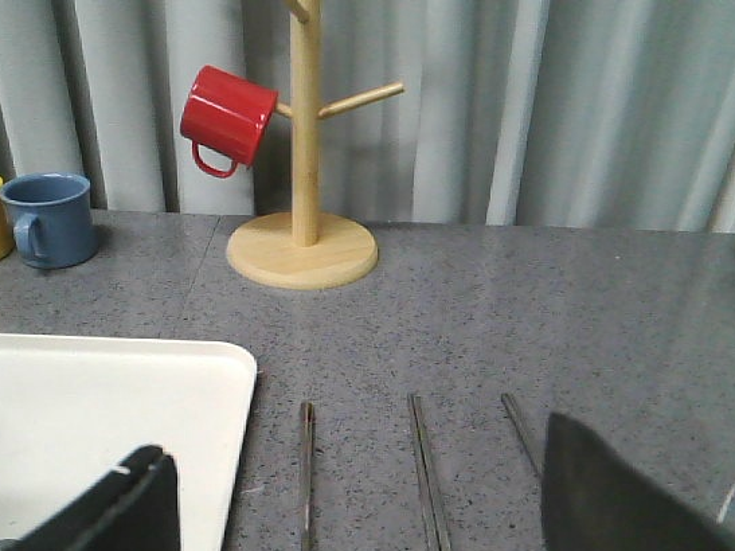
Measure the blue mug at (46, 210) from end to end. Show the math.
Actual size ~ 9.2 cm
Endpoints: (42, 173), (54, 268)
Apparent size = sqrt((54 - 42)**2 + (268 - 173)**2) = 96 px
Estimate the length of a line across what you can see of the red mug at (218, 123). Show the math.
Actual size ~ 6.7 cm
Endpoints: (184, 110), (259, 139)
Apparent size = sqrt((259 - 184)**2 + (139 - 110)**2) = 80 px
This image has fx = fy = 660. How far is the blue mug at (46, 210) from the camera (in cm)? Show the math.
Depth = focal length * actual size / apparent size = 660 * 9.2 / 96 = 63.2 cm
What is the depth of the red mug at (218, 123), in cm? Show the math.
Depth = focal length * actual size / apparent size = 660 * 6.7 / 80 = 55.3 cm
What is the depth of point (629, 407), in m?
0.479
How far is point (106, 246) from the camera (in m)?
0.650
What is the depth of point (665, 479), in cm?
42.1
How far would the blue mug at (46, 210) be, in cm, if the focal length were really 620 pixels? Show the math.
Depth = focal length * actual size / apparent size = 620 * 9.2 / 96 = 59.4 cm
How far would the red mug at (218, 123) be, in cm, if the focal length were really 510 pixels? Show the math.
Depth = focal length * actual size / apparent size = 510 * 6.7 / 80 = 42.7 cm
